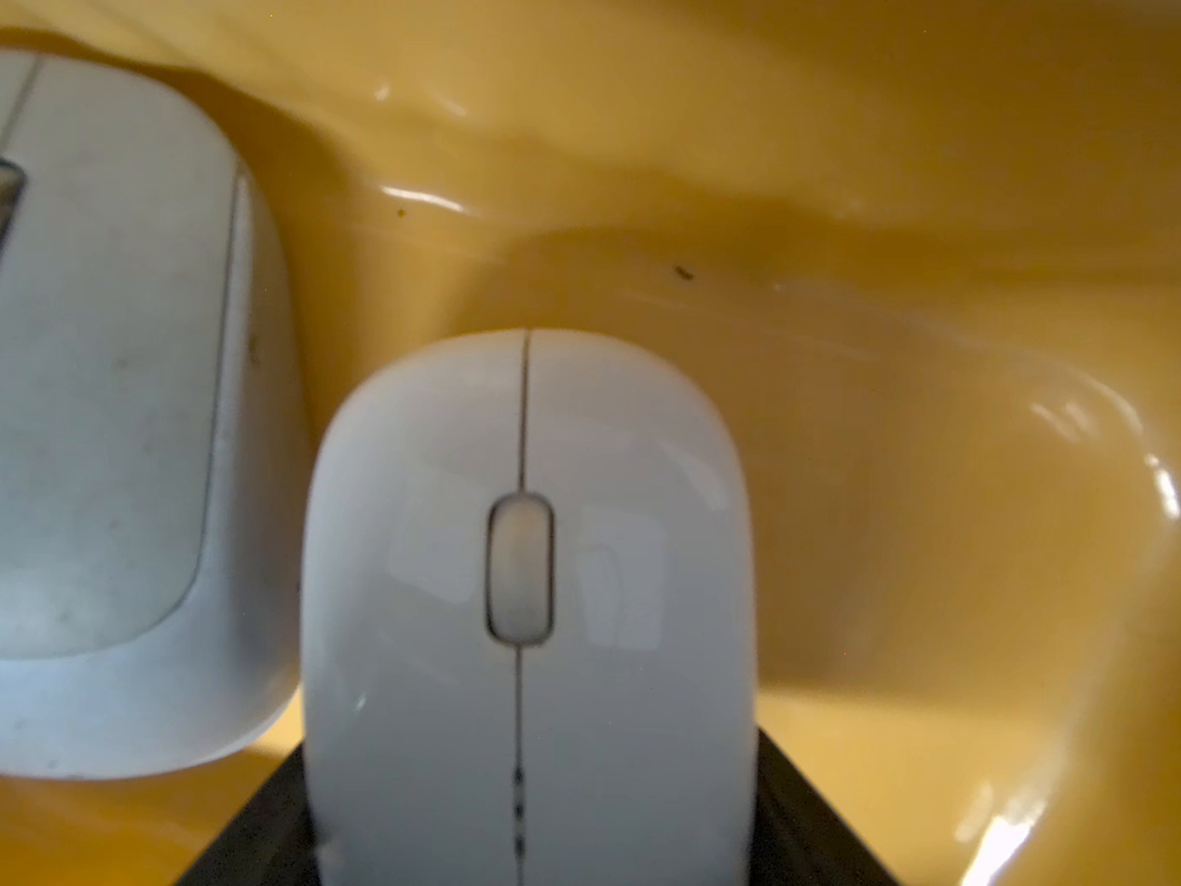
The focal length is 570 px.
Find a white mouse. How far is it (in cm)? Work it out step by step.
Pixel: (531, 598)
Endpoints: (303, 639), (753, 639)
Apparent size = 753 − 303 = 450 px
True size ≈ 5.6 cm
Depth = focal length × true size / apparent size = 570 × 5.6 / 450 = 7.1 cm
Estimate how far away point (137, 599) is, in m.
0.070
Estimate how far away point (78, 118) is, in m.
0.069
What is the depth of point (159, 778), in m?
0.119
